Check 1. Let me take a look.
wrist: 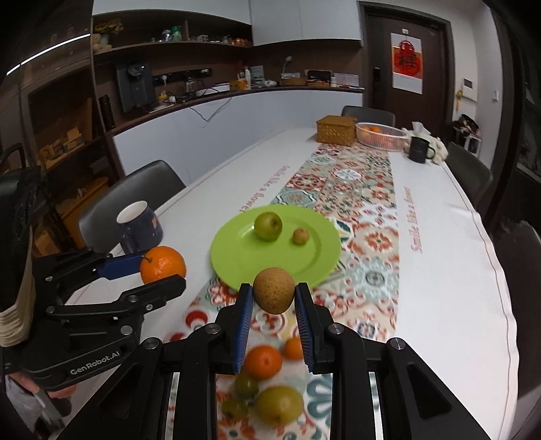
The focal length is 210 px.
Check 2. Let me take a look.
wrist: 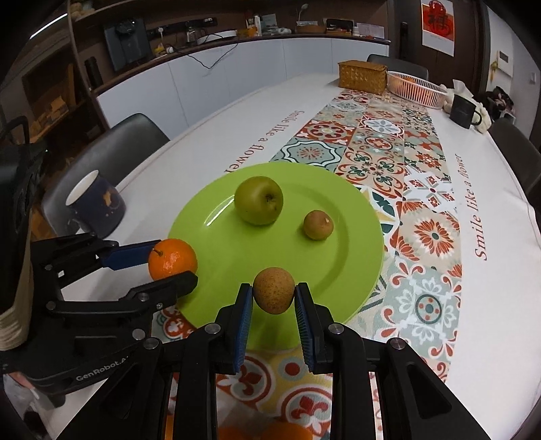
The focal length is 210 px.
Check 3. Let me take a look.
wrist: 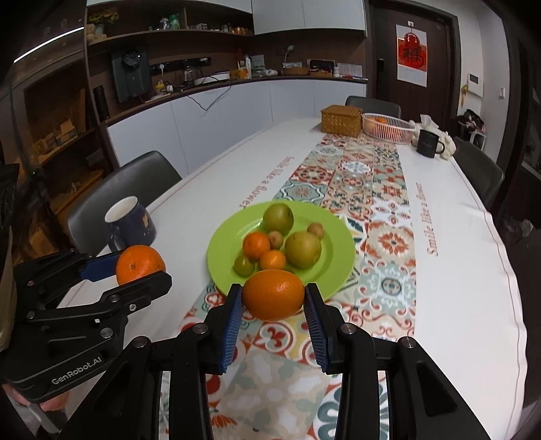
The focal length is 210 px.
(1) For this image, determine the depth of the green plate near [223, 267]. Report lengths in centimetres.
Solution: 28.5 cm
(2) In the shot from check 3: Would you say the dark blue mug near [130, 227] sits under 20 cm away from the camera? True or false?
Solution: false
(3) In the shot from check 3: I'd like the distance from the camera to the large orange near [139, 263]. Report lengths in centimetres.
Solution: 12.2 cm
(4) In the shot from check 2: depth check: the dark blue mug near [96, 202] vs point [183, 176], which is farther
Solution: point [183, 176]
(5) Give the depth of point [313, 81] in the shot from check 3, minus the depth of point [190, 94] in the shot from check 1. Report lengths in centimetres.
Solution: 20.4 cm
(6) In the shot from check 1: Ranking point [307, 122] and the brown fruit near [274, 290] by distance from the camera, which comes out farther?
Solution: point [307, 122]
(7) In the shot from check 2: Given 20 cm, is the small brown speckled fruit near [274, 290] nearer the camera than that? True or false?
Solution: true
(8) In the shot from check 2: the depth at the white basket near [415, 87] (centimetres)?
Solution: 44.2 cm
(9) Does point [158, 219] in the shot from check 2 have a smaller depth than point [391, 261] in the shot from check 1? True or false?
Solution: true
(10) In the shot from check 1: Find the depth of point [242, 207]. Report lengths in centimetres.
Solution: 47.6 cm
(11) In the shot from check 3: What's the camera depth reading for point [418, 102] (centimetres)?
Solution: 143.6 cm
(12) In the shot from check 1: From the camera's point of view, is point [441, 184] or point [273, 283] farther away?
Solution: point [441, 184]
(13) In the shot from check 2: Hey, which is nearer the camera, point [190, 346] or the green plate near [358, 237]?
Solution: point [190, 346]
